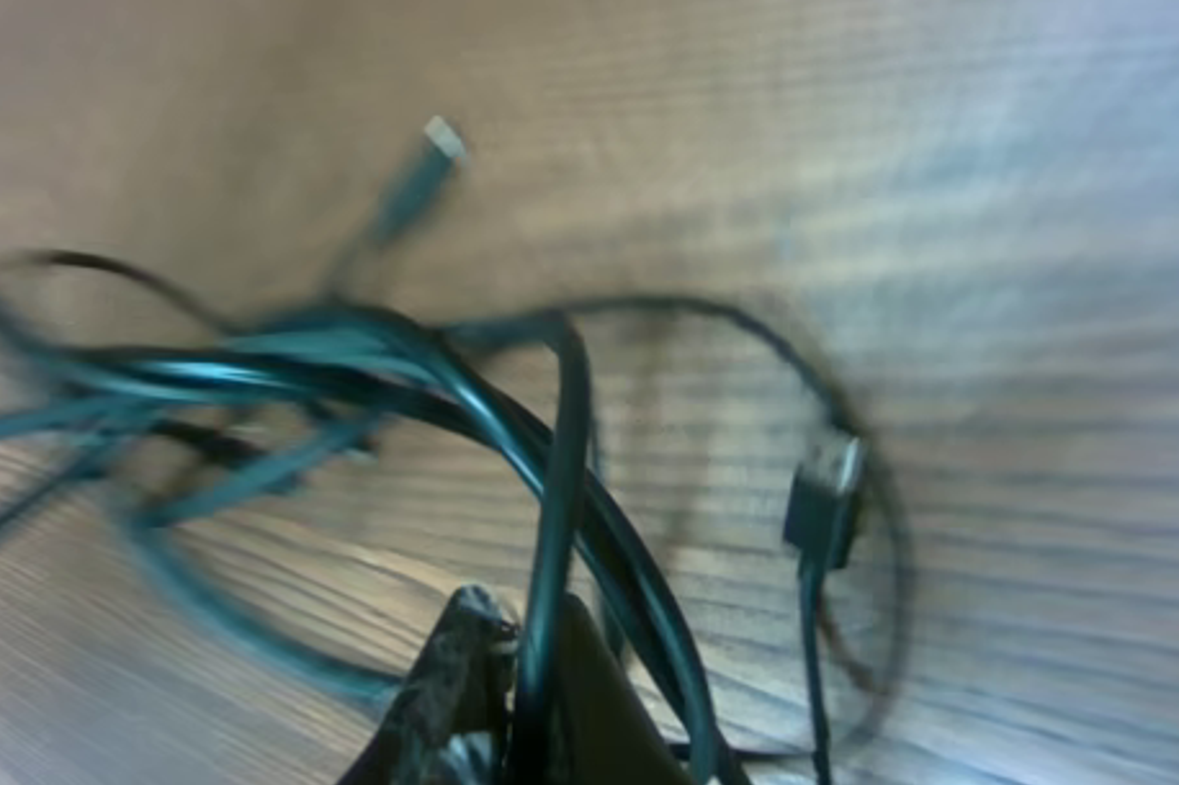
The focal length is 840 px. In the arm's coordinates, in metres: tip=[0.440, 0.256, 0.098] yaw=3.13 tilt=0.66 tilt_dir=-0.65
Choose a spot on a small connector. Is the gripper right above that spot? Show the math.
Small connector: pixel (819, 521)
Spot straight below the gripper: (799, 462)
Error right in the image ≈ 0.005 m
Error up in the image ≈ -0.012 m
Image right, in the arm's axes = (cos(yaw), sin(yaw)) = (cos(3.13), sin(3.13)) = (-1.000, 0.012)
Image up, in the arm's axes = (-sin(yaw), cos(yaw)) = (-0.012, -1.000)
Move = error right * image right + error up * image up = 0.005 * (-1.000, 0.012) + (-0.012) * (-0.012, -1.000) = (-0.005, 0.012) m
Goal = tip + move = (0.440, 0.256) + (-0.005, 0.012) = (0.435, 0.268) m
Length of the move = sqrt((-0.005)^2 + 0.012^2) = 0.013 m
Lined up (within 0.02 m)? 0.013 < 0.02, so yes
